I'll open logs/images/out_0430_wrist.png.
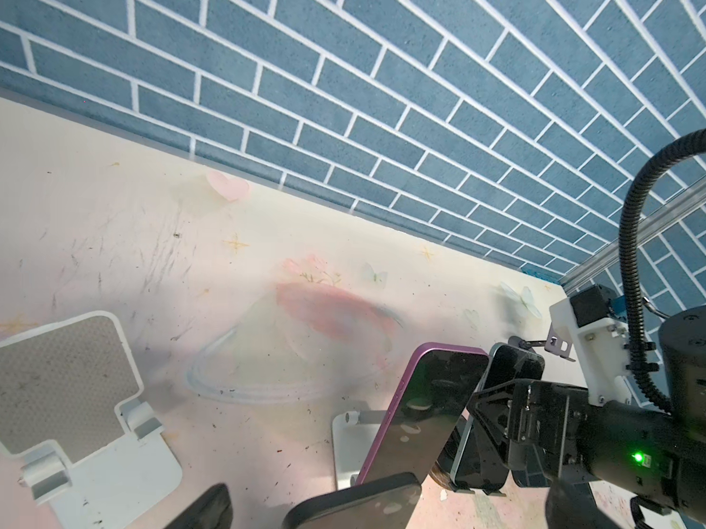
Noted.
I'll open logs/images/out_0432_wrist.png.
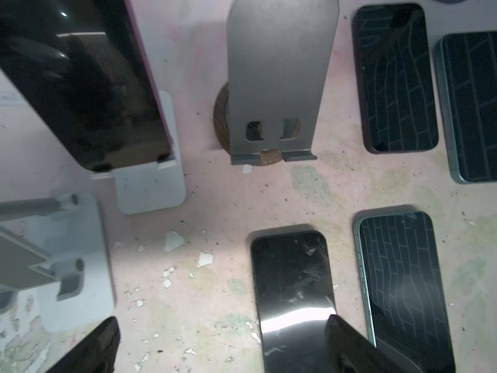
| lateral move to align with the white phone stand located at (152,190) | Left: 6.6 cm. |
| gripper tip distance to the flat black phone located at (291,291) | 12.1 cm. |
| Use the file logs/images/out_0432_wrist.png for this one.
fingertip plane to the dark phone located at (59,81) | 6.1 cm. |
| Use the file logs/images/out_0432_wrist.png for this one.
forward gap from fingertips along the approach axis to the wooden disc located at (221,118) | 15.3 cm. |
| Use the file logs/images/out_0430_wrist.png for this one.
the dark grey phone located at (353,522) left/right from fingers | Left: 1.6 cm. |
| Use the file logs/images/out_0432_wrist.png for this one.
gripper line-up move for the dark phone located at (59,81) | Left: 8.4 cm, up: 9.1 cm. |
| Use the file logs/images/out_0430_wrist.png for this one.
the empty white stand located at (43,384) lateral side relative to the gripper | Left. |
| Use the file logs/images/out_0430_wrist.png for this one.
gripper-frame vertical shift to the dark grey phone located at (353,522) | Down: 6.3 cm. |
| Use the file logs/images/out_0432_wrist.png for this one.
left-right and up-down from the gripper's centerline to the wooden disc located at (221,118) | Left: 0.1 cm, up: 6.2 cm. |
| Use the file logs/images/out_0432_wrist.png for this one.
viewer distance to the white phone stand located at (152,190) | 19.9 cm. |
